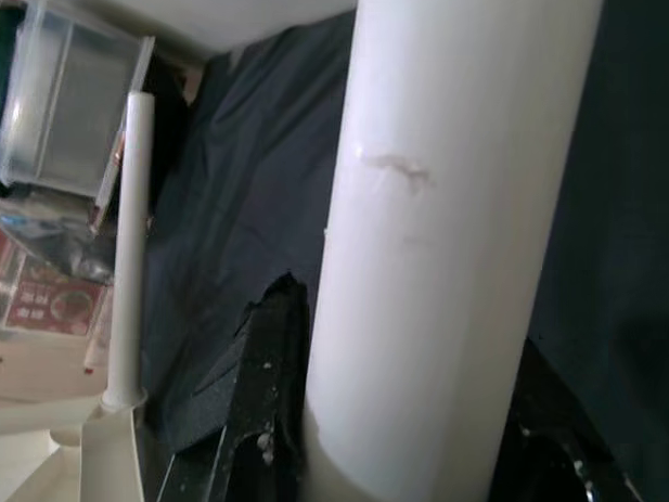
Is the surface at x=229, y=206 located more distant from the camera compared to the surface at x=268, y=255?
yes
For this image, determine the depth of the surface at x=218, y=367. (in cm) Use a full sentence.
The z-distance from the camera to the surface at x=218, y=367 is 7.4 centimetres.
Estimate the distance between the camera and the surface at x=337, y=206. (in cm) Use a full sentence.
The surface at x=337, y=206 has a depth from the camera of 6.3 centimetres.
How far is the surface at x=268, y=255 to the surface at x=229, y=206? (in cm) Use a full sentence.
The direct distance between the surface at x=268, y=255 and the surface at x=229, y=206 works out to 10.6 centimetres.
what depth is the surface at x=224, y=467 at
(in cm) Use a full sentence.
The surface at x=224, y=467 appears at a camera distance of 5.4 centimetres.
